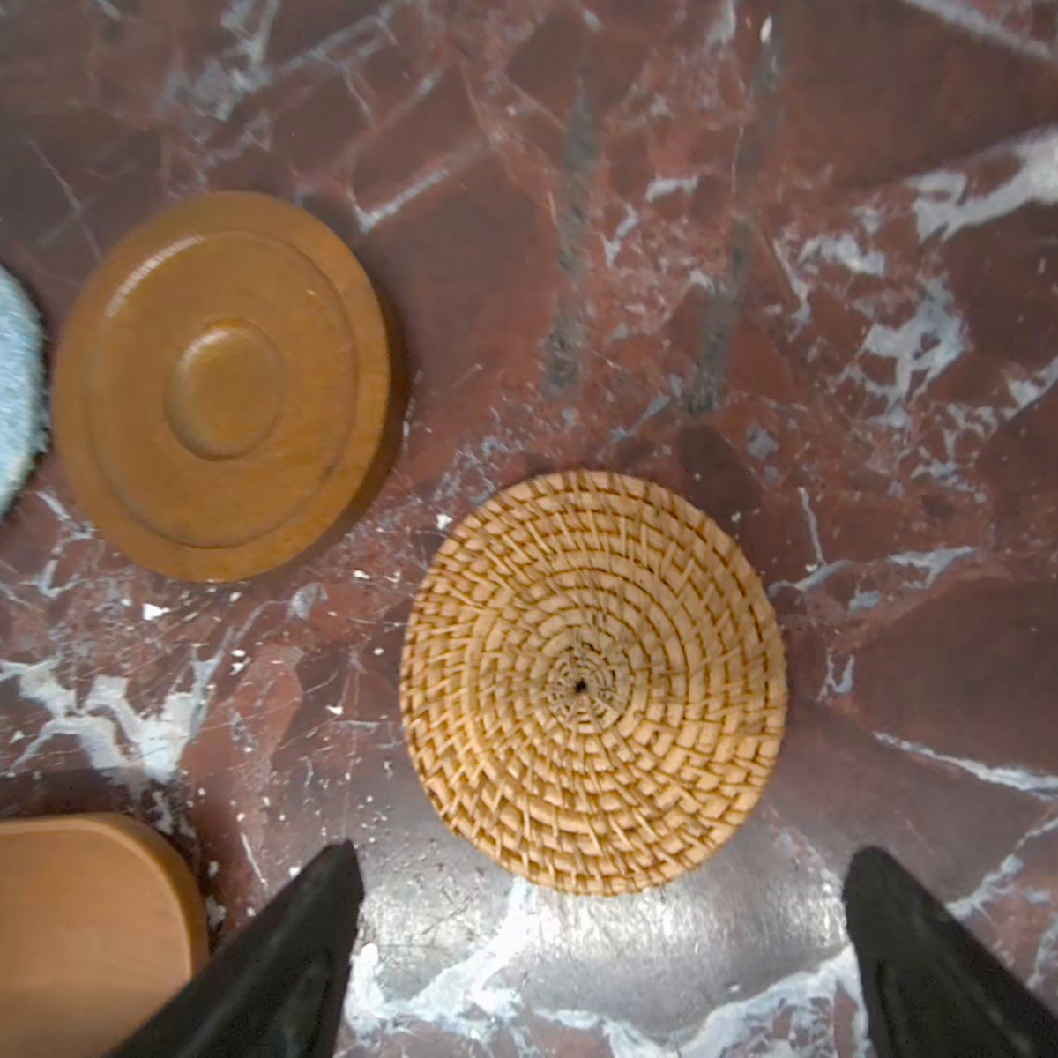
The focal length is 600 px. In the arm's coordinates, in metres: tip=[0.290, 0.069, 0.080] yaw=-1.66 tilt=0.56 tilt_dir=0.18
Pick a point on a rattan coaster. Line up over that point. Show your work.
Rattan coaster: at (594, 659)
Spot straight below the gripper: (628, 751)
Gap right in the picture ≈ -0.009 m
Gap up in the picture ≈ 0.023 m
Picture right, in the arm's axes = (cos(yaw), sin(yaw)) = (cos(-1.66), sin(-1.66)) = (-0.089, -0.996)
Picture up, in the arm's axes = (-sin(yaw), cos(yaw)) = (0.996, -0.089)
Move = gap right × picture right + gap up × picture up = -0.009 × (-0.089, -0.996) + 0.023 × (0.996, -0.089) = (0.024, 0.007) m
Goal = tip + move = (0.290, 0.069) + (0.024, 0.007) = (0.314, 0.076) m
Distance to move = √(0.024² + 0.007²) = 0.025 m
Already lined up (within 0.02 m)? 0.025 ≥ 0.02, so no
